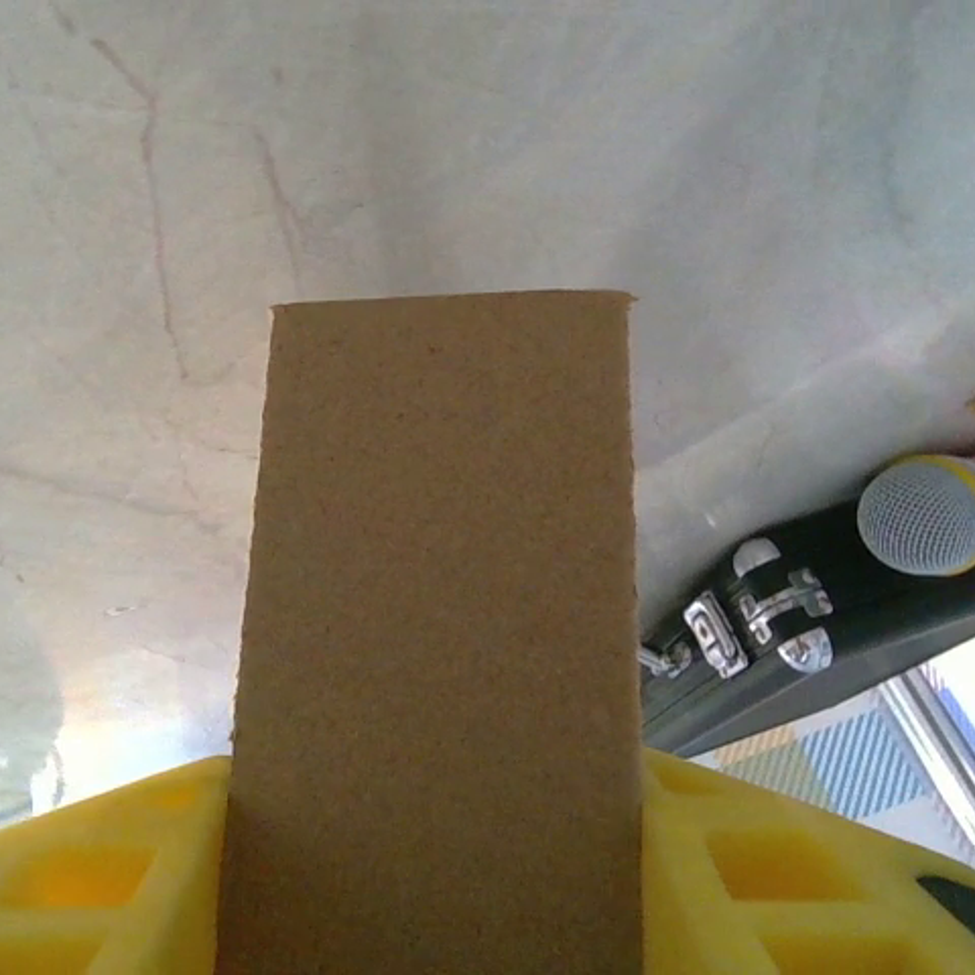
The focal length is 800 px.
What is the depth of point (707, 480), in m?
0.295
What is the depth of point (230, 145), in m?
0.115
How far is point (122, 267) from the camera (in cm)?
12.8
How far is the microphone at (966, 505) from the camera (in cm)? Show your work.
True size ≈ 4.5 cm
Edge pixels: (962, 457), (972, 566)
Size in the image = sqrt((972 - 962)^2 + (566 - 457)^2) = 109 px
Depth = focal length * true size / size in the image = 800 * 4.5 / 109 = 33.0 cm
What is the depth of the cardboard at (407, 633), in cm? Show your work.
True size ≈ 3.8 cm
Edge pixels: (244, 633), (634, 633)
Size in the image = 634 - 244 = 390 px
Depth = focal length * true size / size in the image = 800 * 3.8 / 390 = 7.8 cm
